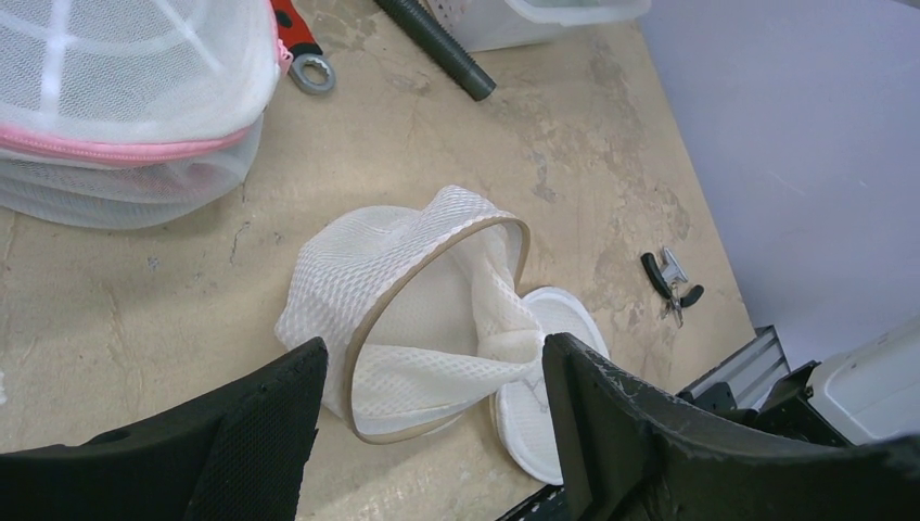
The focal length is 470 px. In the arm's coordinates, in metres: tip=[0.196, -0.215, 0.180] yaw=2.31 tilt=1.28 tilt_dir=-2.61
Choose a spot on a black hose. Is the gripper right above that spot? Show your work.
Black hose: pixel (442, 51)
Where the gripper would land: (286, 393)
Offset right in the picture ≈ 0.085 m
Offset up in the picture ≈ 0.301 m
Picture right, in the arm's axes = (cos(yaw), sin(yaw)) = (cos(2.31), sin(2.31)) = (-0.674, 0.739)
Picture up, in the arm's axes = (-sin(yaw), cos(yaw)) = (-0.739, -0.674)
Move = offset right * picture right + offset up * picture up = 0.085 * (-0.674, 0.739) + 0.301 * (-0.739, -0.674) = (-0.280, -0.140) m
New position = tip + move = (0.196, -0.215) + (-0.280, -0.140) = (-0.084, -0.355) m
Distance to move = sqrt((-0.280)^2 + (-0.140)^2) = 0.313 m
Lined up (within 0.02 m)? 0.313 >= 0.02, so no
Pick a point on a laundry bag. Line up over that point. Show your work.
Laundry bag: pixel (139, 84)
Where the gripper would land: (286, 393)
Offset right in the picture ≈ -0.101 m
Offset up in the picture ≈ 0.096 m
Picture right, in the arm's axes = (cos(yaw), sin(yaw)) = (cos(2.31), sin(2.31)) = (-0.674, 0.739)
Picture up, in the arm's axes = (-sin(yaw), cos(yaw)) = (-0.739, -0.674)
Move = offset right * picture right + offset up * picture up = -0.101 * (-0.674, 0.739) + 0.096 * (-0.739, -0.674) = (-0.003, -0.139) m
New position = tip + move = (0.196, -0.215) + (-0.003, -0.139) = (0.193, -0.354) m
Distance to move = sqrt((-0.003)^2 + (-0.139)^2) = 0.139 m
Lined up before the move (within 0.02 m)? 0.139 >= 0.02, so no
